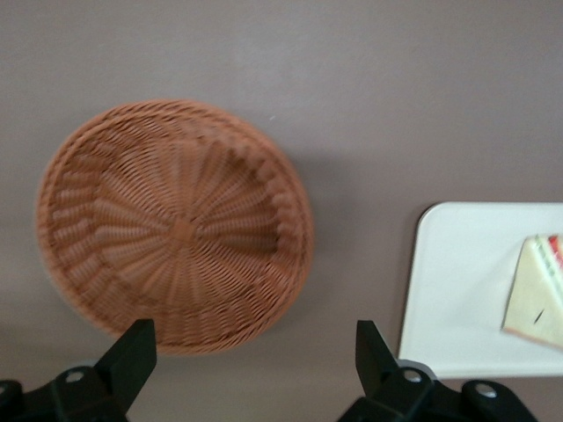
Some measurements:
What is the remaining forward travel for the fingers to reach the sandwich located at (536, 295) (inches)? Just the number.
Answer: 10.0
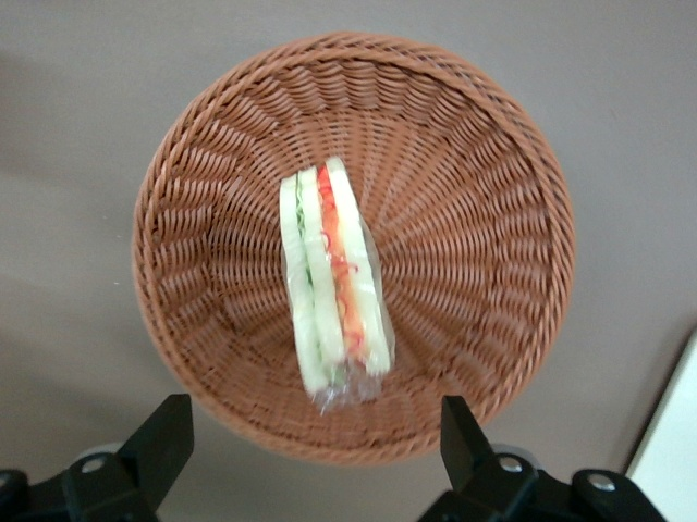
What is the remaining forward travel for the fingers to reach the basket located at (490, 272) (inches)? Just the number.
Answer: 6.4
